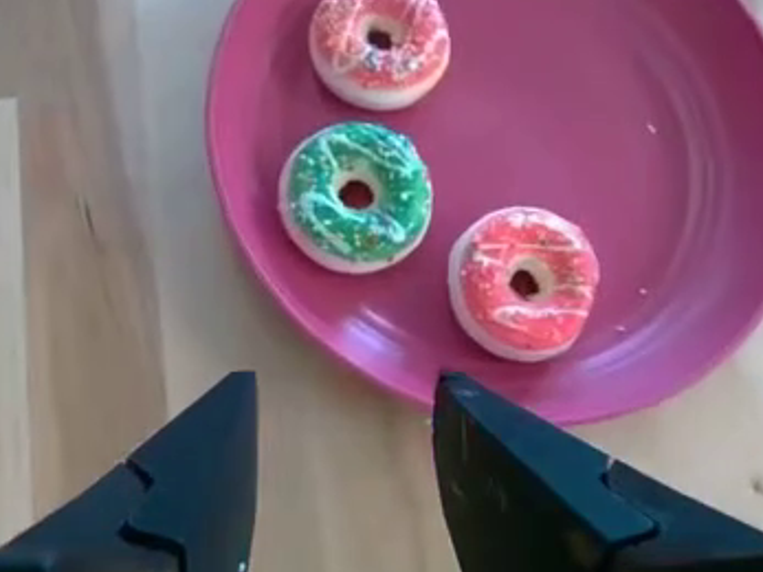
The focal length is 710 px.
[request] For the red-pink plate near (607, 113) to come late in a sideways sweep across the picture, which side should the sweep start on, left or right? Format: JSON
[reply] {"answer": "left"}
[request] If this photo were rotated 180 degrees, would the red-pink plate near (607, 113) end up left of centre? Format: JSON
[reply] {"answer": "yes"}
